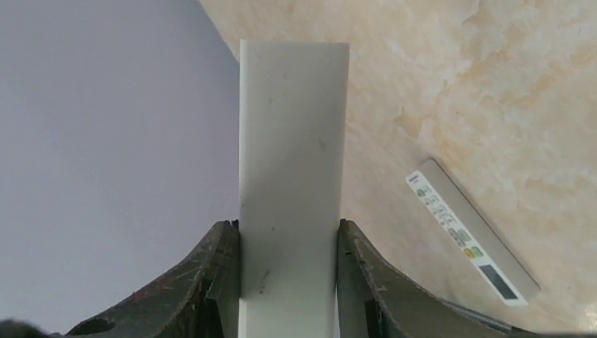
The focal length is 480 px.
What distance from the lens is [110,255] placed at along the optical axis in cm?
70.7

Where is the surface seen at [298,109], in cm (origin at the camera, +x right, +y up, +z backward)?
(0.0, 1.6, -12.7)

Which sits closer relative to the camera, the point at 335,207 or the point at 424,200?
the point at 335,207

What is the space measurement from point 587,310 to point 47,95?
69.6cm

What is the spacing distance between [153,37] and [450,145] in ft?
1.689

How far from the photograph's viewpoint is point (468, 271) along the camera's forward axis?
1.656 feet

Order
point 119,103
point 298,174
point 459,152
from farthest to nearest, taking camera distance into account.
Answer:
point 119,103, point 459,152, point 298,174

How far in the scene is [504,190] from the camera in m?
0.375

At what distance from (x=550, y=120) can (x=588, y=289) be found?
0.497ft

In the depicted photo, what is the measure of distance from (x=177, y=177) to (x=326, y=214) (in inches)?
25.14

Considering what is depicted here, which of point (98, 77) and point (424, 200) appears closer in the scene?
point (424, 200)

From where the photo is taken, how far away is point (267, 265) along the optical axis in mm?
135

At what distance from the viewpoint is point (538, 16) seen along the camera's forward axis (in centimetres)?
25.9

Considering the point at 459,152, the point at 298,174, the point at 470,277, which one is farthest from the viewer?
the point at 470,277

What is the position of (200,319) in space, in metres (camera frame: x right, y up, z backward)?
(-0.015, -0.023, -0.075)

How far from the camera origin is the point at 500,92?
0.316 m

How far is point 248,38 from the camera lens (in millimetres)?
623

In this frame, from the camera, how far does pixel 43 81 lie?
68.0 centimetres

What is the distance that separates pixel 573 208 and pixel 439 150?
0.119 m

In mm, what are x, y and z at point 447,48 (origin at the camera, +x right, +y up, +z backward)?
(104, 84, -333)

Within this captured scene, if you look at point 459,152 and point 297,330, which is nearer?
point 297,330

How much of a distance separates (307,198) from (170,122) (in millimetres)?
643

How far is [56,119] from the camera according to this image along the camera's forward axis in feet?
2.248
